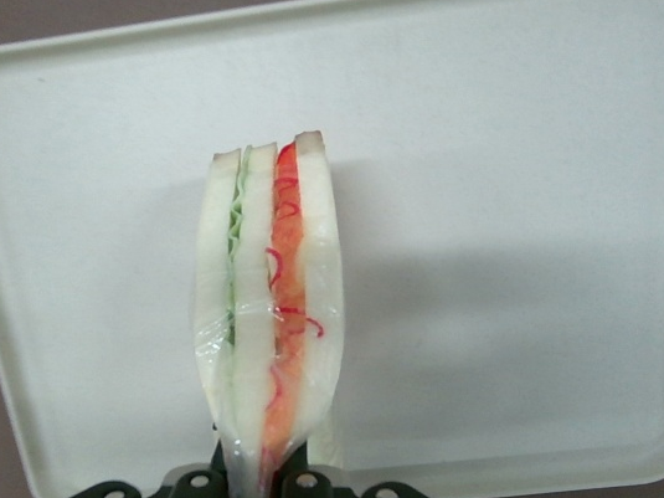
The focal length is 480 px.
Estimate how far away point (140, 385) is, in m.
0.273
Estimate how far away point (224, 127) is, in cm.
24.0
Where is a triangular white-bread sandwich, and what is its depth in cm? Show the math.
Pixel: (268, 267)
Opposite edges: (195, 322), (343, 322)
Size in pixels = 343 - 195 = 148 px
Actual size ≈ 4.4 cm
Depth = focal length × actual size / size in pixels = 480 × 4.4 / 148 = 14.3 cm
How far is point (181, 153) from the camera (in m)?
0.244
